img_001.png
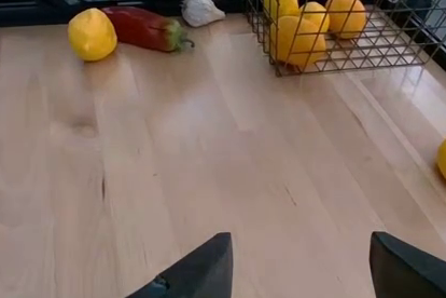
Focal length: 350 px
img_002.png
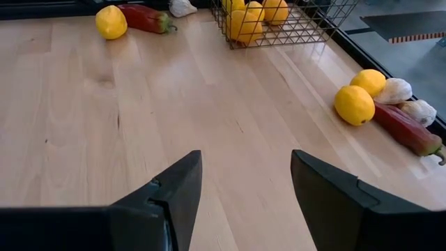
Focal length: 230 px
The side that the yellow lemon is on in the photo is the left.
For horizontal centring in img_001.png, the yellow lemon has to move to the right.
